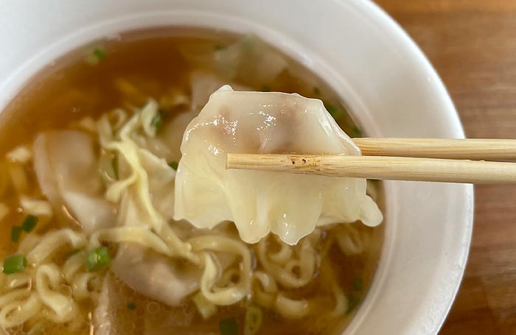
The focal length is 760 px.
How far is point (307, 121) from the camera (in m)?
0.215
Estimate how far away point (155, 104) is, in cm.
28.9
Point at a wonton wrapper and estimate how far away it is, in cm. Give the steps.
Position in the image: (265, 188)
Edges: (181, 147), (376, 205)
Size in pixels = √((376 - 181)² + (205 - 147)²) = 203 px
True size ≈ 6.0 cm
Depth = focal length × true size / size in pixels = 760 × 6.0 / 203 = 22.5 cm
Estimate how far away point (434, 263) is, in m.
0.228
